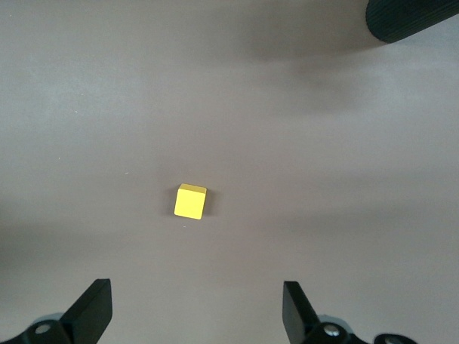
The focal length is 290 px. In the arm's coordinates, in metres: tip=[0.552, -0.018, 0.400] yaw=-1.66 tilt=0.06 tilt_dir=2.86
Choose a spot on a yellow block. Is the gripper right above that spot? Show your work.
Yellow block: at (191, 196)
Going straight down, the gripper lands at: (213, 177)
Error right in the image: about -0.040 m
Error up in the image: about -0.027 m
Image right, in the arm's axes = (cos(yaw), sin(yaw)) = (cos(-1.66), sin(-1.66)) = (-0.089, -0.996)
Image up, in the arm's axes = (-sin(yaw), cos(yaw)) = (0.996, -0.089)
Move = error right * image right + error up * image up = -0.040 * (-0.089, -0.996) + (-0.027) * (0.996, -0.089) = (-0.023, 0.042) m
Target = tip + move = (0.552, -0.018) + (-0.023, 0.042) = (0.529, 0.024) m
Length of the move = sqrt((-0.023)^2 + 0.042^2) = 0.048 m
Lined up (within 0.02 m)? 0.048 >= 0.02, so no
